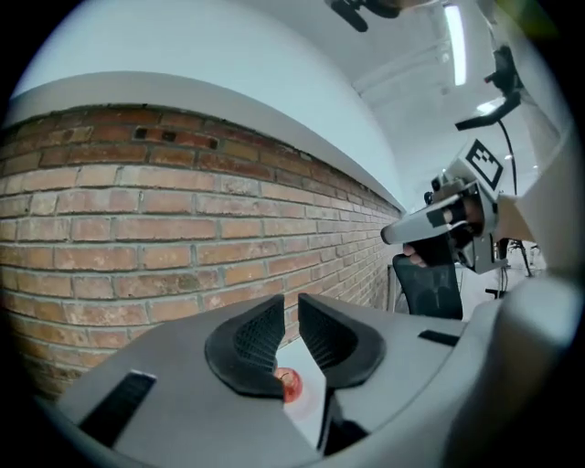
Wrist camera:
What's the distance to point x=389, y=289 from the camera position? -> 120.9 cm
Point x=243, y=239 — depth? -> 34.4 cm
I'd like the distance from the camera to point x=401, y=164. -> 221.4 cm
